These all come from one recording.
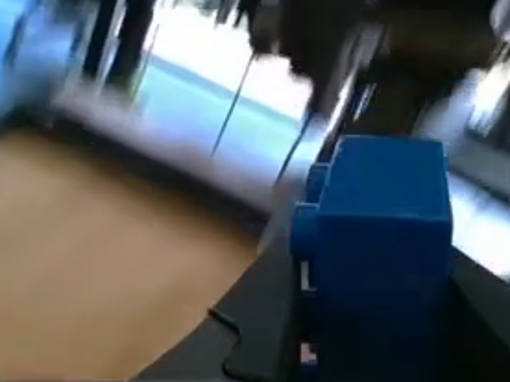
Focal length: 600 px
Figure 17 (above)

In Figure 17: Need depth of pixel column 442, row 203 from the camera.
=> 8.5cm
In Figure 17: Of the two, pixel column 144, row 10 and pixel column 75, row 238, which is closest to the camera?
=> Pixel column 75, row 238
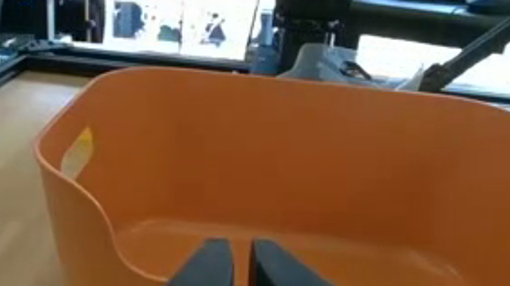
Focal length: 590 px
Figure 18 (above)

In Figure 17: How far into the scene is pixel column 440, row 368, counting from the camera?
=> 8.9cm
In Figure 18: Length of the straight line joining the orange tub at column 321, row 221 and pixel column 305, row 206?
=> 1.7cm
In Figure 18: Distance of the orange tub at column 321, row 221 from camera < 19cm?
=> No
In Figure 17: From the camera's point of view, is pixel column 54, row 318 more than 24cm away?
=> Yes
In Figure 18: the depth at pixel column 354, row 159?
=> 42.1cm
